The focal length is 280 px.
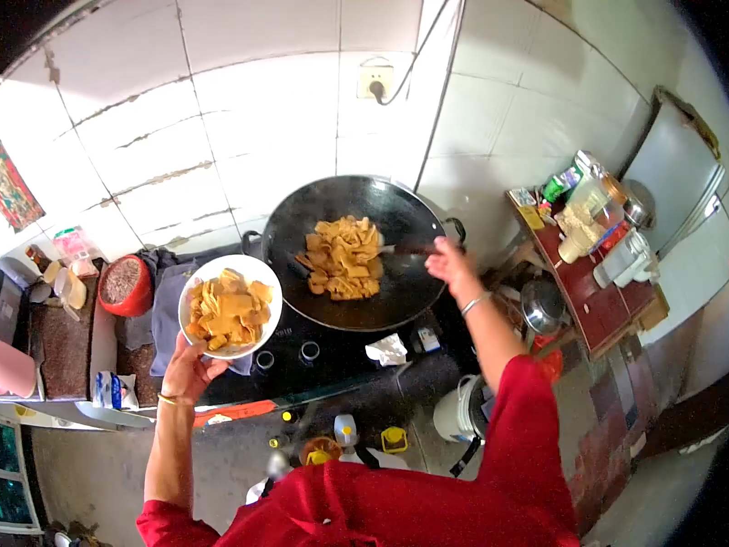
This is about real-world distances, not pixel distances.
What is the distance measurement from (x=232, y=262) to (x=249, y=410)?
0.880m

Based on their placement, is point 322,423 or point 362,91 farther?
point 322,423

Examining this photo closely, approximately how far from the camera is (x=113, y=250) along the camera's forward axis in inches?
26.84

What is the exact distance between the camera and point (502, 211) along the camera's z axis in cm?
116.8

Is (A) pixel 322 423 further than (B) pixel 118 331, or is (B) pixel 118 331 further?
(A) pixel 322 423

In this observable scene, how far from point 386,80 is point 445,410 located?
4.291 ft

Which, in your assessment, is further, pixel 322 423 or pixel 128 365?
pixel 322 423

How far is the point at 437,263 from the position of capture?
559 mm

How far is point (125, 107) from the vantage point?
1.177 feet

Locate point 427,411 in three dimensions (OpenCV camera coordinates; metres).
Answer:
(0.308, 0.636, 1.182)

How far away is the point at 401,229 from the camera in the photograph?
0.733 m

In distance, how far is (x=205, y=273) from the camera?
1.492ft

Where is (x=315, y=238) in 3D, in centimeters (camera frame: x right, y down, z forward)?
(-12.5, -9.1, 71.8)

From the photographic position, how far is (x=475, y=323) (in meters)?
0.429

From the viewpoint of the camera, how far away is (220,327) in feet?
1.326

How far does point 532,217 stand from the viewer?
2.874 feet

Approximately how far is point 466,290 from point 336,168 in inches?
21.25

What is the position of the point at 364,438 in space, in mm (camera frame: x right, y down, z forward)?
(22, 755, 1147)

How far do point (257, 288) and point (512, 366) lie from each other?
41.7 cm

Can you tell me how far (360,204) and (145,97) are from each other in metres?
0.606

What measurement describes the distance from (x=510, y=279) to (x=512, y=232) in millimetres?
493
